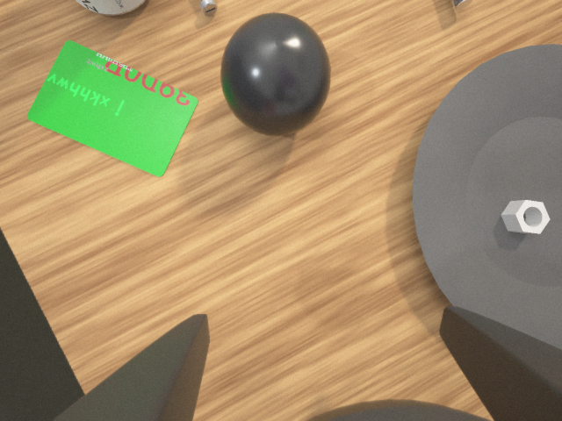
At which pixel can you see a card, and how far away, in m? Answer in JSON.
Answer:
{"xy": [112, 109], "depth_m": 0.160}

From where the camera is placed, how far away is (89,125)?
6.25 inches

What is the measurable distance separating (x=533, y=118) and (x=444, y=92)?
60 millimetres

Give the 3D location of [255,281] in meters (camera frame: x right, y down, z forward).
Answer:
(-0.016, 0.043, 0.162)

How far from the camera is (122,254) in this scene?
15.7 cm

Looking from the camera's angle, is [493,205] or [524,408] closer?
[524,408]

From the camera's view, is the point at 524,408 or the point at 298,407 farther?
the point at 298,407

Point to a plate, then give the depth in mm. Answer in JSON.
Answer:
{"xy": [479, 178], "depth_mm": 170}

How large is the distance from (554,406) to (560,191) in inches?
6.62

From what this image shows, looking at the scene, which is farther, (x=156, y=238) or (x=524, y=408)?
(x=156, y=238)

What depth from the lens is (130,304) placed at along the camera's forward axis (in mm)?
156

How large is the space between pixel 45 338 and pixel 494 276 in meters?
0.719

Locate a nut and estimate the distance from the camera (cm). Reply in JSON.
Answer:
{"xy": [531, 214], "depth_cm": 16.7}

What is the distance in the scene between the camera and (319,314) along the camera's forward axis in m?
0.163

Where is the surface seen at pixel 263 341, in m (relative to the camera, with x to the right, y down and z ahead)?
(-0.010, 0.079, 0.161)

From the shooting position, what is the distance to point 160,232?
159mm

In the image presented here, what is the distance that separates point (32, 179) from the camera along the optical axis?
0.156 meters

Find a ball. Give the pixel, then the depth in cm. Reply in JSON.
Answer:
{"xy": [275, 74], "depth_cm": 11.3}

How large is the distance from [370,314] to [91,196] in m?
0.183

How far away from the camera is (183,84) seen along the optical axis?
16.4cm

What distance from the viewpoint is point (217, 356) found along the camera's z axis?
15.8 centimetres
